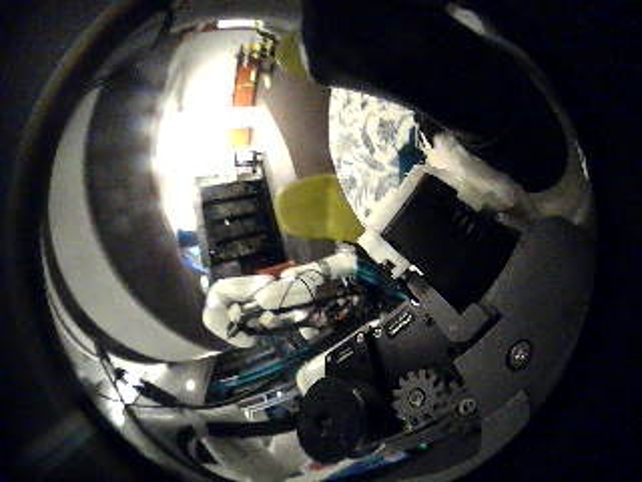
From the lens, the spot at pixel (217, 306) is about 0.38 metres away.
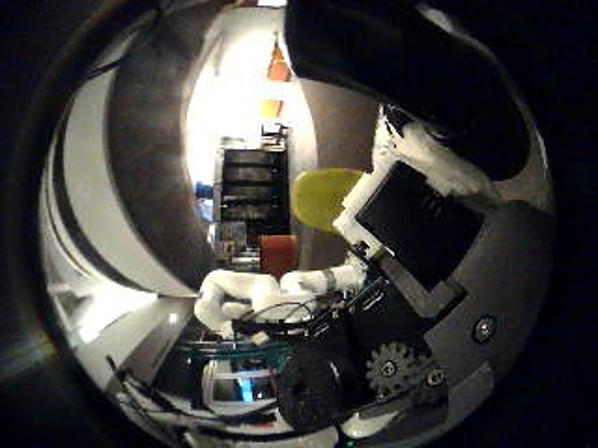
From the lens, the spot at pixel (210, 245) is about 3.64 metres away.
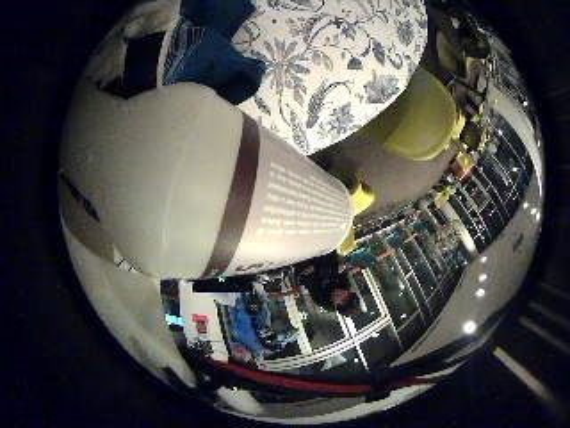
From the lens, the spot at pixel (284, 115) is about 0.25 metres away.
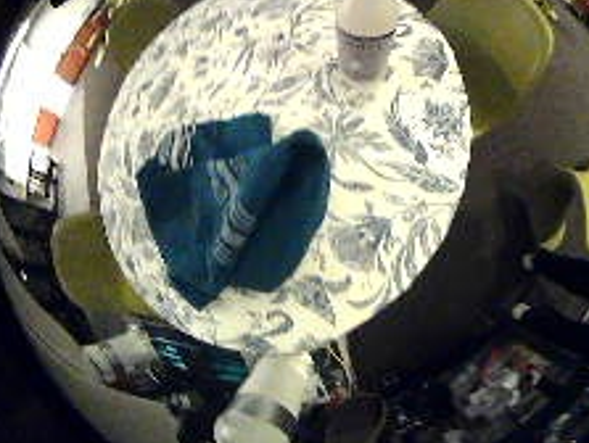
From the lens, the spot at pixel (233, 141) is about 0.30 metres away.
